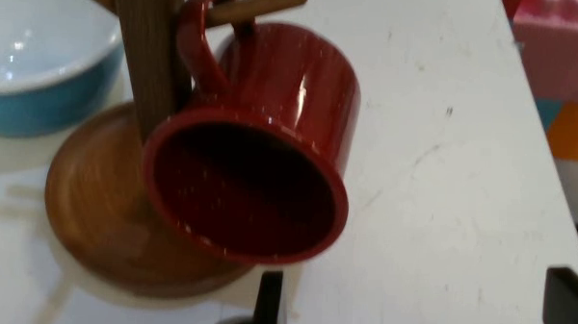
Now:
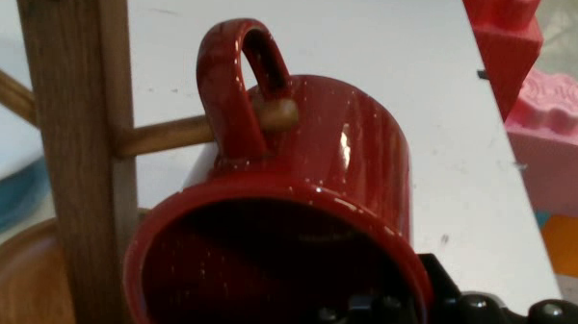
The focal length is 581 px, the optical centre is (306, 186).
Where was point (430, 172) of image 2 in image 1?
[433, 55]
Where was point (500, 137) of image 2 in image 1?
[500, 20]
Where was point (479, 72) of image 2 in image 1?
out of view
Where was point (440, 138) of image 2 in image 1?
[443, 24]
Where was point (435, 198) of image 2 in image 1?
[437, 77]
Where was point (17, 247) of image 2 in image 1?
[93, 128]
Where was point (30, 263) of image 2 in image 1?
[104, 140]
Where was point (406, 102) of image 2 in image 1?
out of view
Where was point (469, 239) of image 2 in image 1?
[466, 109]
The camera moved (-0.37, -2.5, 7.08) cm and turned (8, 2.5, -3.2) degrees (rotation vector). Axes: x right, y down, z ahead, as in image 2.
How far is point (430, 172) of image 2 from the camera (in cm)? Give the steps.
Match in image 1: (433, 55)
Lens distortion: small
Corrected for the turn = (433, 55) rotated by (-8, -2.5, 3.2) degrees = (409, 145)
Parallax in y = 145 - 172 = -27 px
Pixels from centre = 145 - 186 = -41 px
Depth = (focal length * move down - pixels from centre * move ahead) / parallax = (581 * (-2.5) - (-41) * 7.08) / (-27) = (-1452.5 - (-290.28)) / (-27) = -1162.22 / (-27) = 43.0 cm
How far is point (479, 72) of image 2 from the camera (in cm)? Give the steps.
Match in image 1: out of view, so can't triangulate
Estimated depth: about 55.4 cm
